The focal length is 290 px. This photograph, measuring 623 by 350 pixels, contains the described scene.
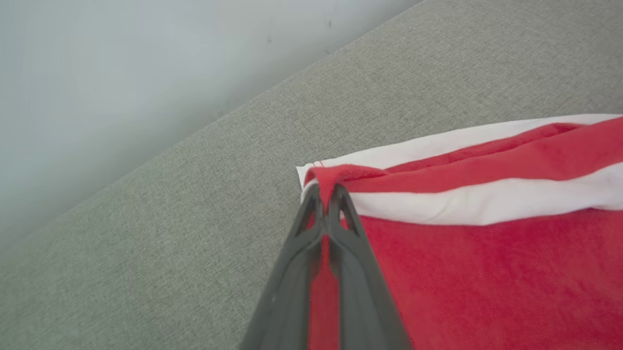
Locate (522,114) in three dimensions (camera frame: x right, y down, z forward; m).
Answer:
(0.140, -0.040, 0.180)

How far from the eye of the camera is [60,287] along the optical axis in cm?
18.6

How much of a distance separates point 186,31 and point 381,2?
0.248m

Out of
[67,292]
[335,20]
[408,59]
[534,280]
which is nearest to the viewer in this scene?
[534,280]

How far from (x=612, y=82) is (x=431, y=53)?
0.411ft

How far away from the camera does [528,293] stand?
15.3 centimetres

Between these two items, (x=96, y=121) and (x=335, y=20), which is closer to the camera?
(x=96, y=121)

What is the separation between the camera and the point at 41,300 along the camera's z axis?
184mm

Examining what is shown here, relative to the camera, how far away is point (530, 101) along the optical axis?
18.3 centimetres

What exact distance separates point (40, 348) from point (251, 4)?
1.018ft

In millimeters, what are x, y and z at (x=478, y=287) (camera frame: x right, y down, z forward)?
(95, 64, 160)

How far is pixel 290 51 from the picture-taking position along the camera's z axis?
0.345 metres

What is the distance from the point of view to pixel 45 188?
12.73 inches

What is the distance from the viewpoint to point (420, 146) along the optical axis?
17.8cm

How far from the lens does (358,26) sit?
370 millimetres

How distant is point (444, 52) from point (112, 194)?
0.275m

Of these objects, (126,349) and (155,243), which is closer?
(126,349)

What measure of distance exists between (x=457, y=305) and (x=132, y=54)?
12.67 inches

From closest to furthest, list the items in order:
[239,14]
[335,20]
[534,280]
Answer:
[534,280], [239,14], [335,20]

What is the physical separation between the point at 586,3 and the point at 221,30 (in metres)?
0.331

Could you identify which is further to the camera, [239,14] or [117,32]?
[239,14]

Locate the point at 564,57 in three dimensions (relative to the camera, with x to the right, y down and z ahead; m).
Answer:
(0.188, -0.088, 0.195)

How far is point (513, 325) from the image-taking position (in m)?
0.147
